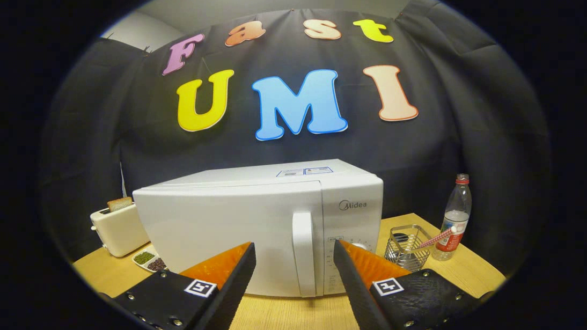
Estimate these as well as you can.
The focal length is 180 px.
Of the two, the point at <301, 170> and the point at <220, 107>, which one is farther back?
The point at <220, 107>.
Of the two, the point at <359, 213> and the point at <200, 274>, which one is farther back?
The point at <359, 213>.
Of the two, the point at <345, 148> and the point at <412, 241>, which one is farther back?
The point at <345, 148>.
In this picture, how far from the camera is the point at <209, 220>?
19.0 cm.
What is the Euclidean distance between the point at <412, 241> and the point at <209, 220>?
38.9 cm.
